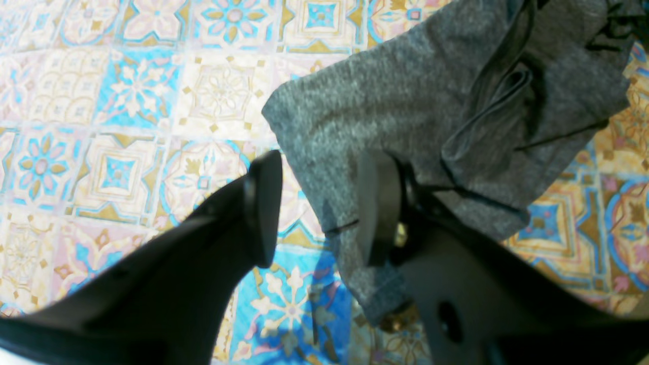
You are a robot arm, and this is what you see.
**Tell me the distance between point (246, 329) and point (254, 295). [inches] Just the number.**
1.0

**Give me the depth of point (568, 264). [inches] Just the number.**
7.9

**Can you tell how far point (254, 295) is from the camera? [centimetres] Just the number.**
21.9

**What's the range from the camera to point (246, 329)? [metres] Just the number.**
0.214

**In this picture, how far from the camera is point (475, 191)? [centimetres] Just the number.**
18.1

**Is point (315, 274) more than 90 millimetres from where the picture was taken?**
yes

